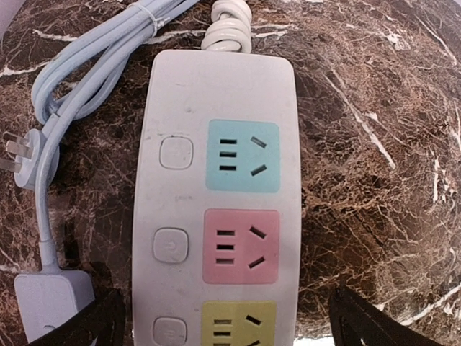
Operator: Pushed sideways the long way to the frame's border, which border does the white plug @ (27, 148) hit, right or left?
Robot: right
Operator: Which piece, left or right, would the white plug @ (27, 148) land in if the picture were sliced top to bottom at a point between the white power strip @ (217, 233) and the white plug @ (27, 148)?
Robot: left
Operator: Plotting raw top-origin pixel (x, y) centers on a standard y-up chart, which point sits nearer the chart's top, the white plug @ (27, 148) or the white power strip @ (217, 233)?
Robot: the white power strip
